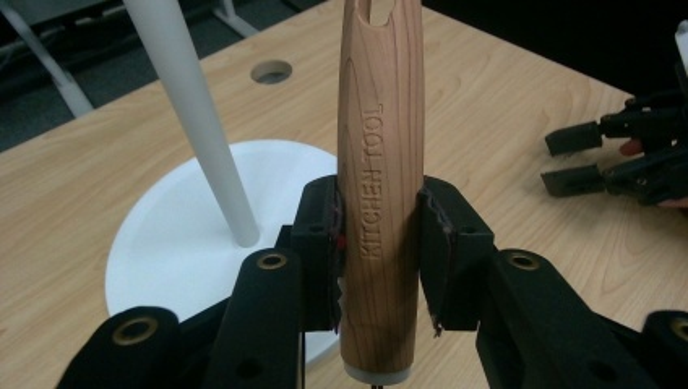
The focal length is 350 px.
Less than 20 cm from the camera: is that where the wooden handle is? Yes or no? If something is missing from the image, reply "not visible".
yes
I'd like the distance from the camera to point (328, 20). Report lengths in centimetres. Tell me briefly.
Maybe 48.2 cm.
